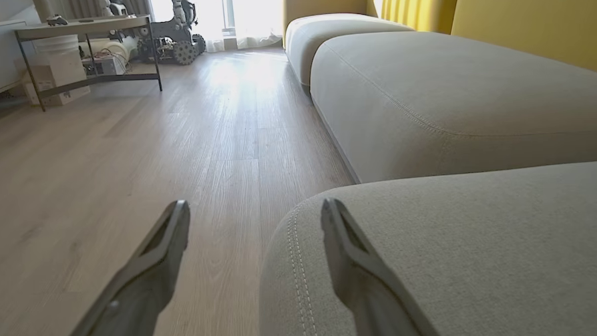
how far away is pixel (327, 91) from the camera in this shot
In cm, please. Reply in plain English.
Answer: In this image, the depth of pixel (327, 91) is roughly 123.6 centimeters.
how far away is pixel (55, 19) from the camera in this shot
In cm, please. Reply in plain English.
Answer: In this image, the depth of pixel (55, 19) is roughly 197.3 centimeters.
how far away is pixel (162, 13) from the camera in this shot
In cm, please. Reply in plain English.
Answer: In this image, the depth of pixel (162, 13) is roughly 339.9 centimeters.
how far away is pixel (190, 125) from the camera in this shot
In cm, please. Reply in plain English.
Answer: In this image, the depth of pixel (190, 125) is roughly 159.4 centimeters.
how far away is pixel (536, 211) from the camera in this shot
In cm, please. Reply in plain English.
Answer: In this image, the depth of pixel (536, 211) is roughly 34.5 centimeters.
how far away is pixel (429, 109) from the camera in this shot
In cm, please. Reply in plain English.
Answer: In this image, the depth of pixel (429, 109) is roughly 64.9 centimeters.
